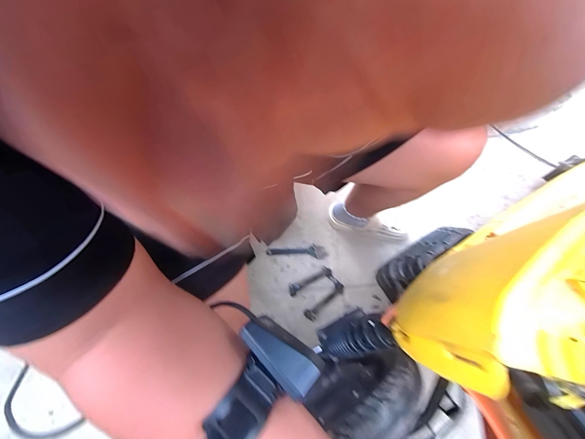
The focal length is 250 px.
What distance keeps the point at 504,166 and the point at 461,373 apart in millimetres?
1117

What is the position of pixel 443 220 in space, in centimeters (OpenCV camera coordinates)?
(54.8, 0.4, 90.9)

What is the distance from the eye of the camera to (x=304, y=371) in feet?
0.63

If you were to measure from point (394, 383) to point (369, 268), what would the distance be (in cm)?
48.0

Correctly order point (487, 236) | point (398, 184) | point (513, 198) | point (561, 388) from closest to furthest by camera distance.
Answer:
point (561, 388) → point (398, 184) → point (487, 236) → point (513, 198)

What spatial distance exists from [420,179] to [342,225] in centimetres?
42.5

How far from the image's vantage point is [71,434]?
0.63 meters

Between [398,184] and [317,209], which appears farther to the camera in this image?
[317,209]

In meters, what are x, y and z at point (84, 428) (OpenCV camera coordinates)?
(-0.537, 0.539, 0.647)

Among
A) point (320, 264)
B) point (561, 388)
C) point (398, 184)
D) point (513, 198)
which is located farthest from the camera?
point (513, 198)

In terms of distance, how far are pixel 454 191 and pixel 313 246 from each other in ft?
1.99

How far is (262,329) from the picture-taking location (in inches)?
8.25

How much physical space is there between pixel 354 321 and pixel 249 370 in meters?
0.36

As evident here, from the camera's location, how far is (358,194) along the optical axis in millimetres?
628

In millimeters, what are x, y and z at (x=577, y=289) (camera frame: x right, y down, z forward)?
(184, 45, 162)

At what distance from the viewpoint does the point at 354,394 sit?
16.40 inches

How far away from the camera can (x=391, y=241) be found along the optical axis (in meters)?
0.83

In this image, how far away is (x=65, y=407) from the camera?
24.91 inches

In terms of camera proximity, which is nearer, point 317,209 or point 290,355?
point 290,355

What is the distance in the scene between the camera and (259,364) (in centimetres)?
19.9

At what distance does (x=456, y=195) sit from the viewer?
3.158 ft

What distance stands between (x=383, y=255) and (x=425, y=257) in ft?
0.68

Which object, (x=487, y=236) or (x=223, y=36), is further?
(x=487, y=236)
